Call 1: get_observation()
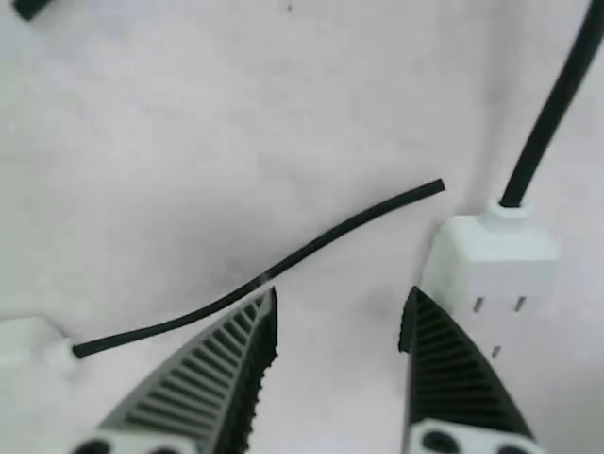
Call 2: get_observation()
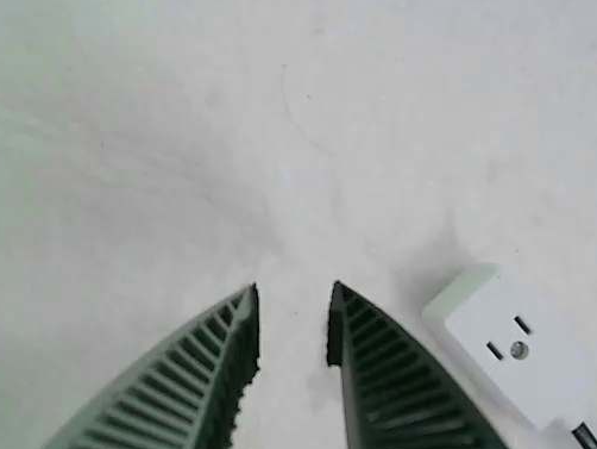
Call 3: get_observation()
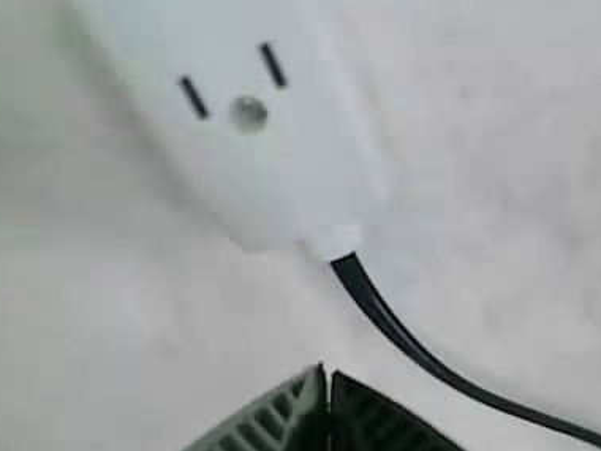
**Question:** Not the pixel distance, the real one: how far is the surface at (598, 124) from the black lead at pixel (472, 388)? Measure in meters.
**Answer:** 0.070 metres

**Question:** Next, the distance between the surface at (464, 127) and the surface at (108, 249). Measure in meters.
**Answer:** 0.065 metres

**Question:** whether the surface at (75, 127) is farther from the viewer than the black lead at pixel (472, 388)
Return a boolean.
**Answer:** False

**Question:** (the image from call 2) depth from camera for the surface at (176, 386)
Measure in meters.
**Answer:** 0.094 metres

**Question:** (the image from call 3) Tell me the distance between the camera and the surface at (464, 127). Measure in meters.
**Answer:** 0.112 metres

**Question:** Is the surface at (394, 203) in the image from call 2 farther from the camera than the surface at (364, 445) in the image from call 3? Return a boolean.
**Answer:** True

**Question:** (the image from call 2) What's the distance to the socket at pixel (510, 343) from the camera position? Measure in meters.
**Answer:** 0.159 metres

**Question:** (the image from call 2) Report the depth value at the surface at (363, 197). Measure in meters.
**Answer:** 0.173 metres

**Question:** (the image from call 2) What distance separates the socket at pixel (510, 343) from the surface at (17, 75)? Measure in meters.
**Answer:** 0.169 metres

